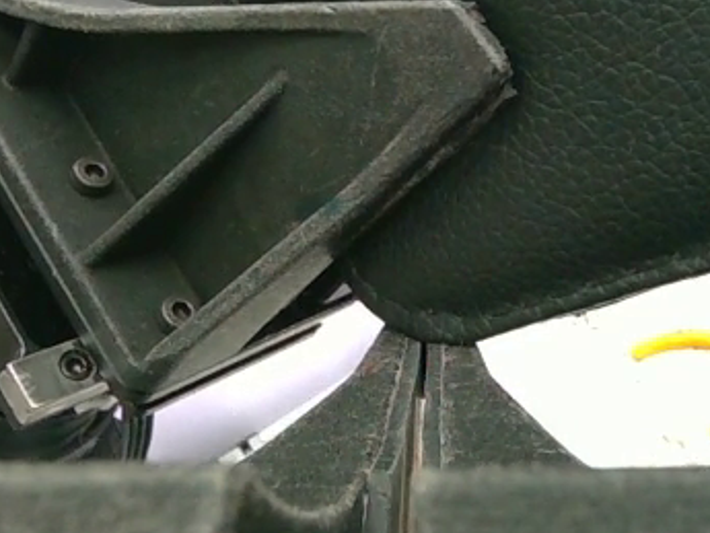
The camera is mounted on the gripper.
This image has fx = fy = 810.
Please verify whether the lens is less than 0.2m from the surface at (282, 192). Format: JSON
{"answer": true}
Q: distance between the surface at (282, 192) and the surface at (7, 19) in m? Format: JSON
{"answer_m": 0.070}
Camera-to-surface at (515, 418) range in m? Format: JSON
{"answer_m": 0.092}
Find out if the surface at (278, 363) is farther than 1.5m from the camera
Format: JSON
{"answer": false}
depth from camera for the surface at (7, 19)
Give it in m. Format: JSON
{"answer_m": 0.157}
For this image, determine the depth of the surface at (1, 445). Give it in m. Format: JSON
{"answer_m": 0.216}
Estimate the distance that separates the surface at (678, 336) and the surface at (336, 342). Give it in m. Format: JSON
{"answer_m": 0.307}
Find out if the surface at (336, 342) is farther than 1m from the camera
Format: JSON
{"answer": false}
